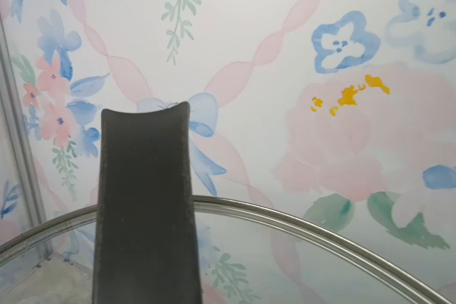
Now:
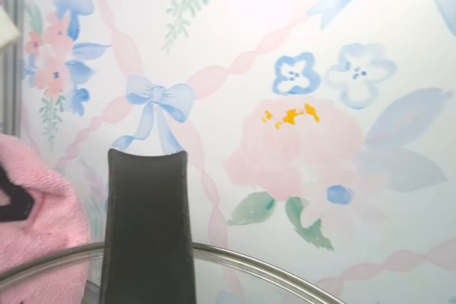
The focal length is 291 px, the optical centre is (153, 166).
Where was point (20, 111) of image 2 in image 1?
[34, 167]
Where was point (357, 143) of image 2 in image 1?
[453, 106]
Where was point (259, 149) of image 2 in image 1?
[314, 145]
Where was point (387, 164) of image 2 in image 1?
out of view
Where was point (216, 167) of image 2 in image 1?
[264, 177]
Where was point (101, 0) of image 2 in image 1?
[87, 28]
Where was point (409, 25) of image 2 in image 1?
out of view
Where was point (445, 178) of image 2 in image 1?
out of view
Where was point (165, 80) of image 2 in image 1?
[179, 95]
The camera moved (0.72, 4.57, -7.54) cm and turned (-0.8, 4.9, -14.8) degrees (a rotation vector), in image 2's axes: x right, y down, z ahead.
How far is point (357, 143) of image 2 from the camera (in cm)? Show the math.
Same point in image 1: (453, 106)
Lens distortion: small
Without the rotation = (453, 106) rotated by (0.8, -4.9, 14.8) degrees = (411, 176)
Shift in x = 411 − 357 = 54 px
Pixels from centre = 411 − 153 = 258 px
Depth = (focal length × move right − pixels from centre × move ahead) / shift = (291 × 0.72 − 258 × (-7.54)) / 54 = (209.52 − (-1945.32)) / 54 = 2154.84 / 54 = 39.9 cm
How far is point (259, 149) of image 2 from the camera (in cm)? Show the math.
Same point in image 1: (314, 145)
Lens distortion: small
Without the rotation = (314, 145) rotated by (0.8, -4.9, 14.8) degrees = (284, 179)
Shift in y = 179 − 149 = 30 px
Pixels from centre = 179 − 166 = 13 px
Depth = (focal length × move down − pixels from centre × move ahead) / shift = (291 × 4.57 − 13 × (-7.54)) / 30 = (1329.87 − (-98.02)) / 30 = 1427.89 / 30 = 47.6 cm
